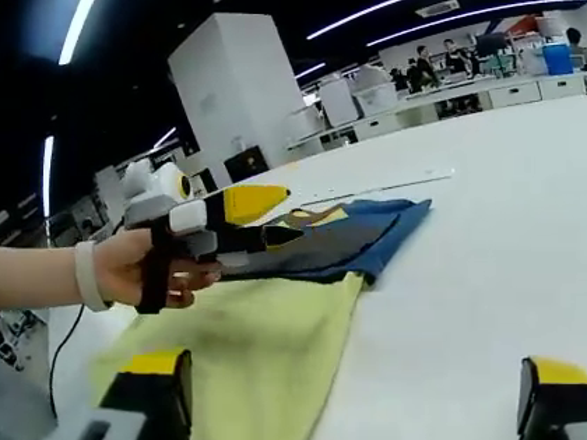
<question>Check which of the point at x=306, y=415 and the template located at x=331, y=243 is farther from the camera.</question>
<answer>The template located at x=331, y=243</answer>
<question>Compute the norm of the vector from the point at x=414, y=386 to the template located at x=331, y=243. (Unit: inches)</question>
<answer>Approx. 8.2 in</answer>
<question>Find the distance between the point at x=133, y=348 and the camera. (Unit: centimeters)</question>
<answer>Approx. 30.9 cm</answer>
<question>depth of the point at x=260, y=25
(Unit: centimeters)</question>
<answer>Approx. 293.1 cm</answer>
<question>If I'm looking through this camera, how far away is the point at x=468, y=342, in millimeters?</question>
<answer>Approx. 139 mm</answer>
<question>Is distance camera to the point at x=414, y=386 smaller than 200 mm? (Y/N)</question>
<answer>Y</answer>
